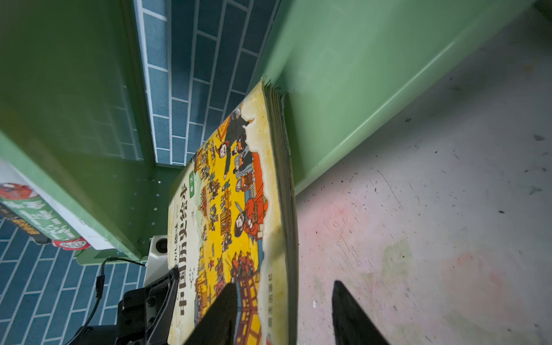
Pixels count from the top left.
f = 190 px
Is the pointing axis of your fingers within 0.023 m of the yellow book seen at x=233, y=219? nope
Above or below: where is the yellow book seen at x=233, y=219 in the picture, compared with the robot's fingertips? In the picture, the yellow book seen at x=233, y=219 is above the robot's fingertips.
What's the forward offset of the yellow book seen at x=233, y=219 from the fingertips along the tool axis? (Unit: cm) Roughly 6.0 cm ahead of the tips.
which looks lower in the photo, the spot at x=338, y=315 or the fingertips The spot at x=338, y=315 is lower in the photo.
